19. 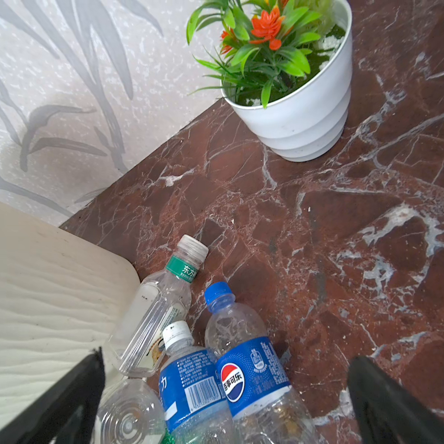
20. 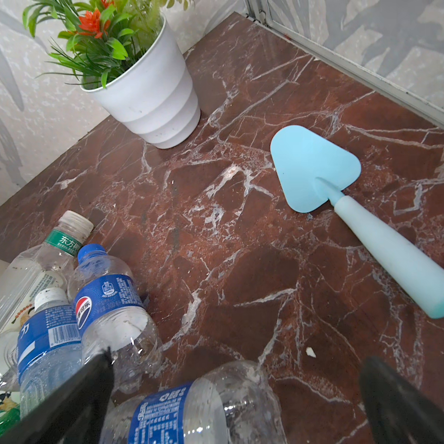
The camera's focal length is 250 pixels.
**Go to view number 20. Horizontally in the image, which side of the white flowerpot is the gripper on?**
Right.

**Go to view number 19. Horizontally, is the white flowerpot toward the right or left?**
Right.

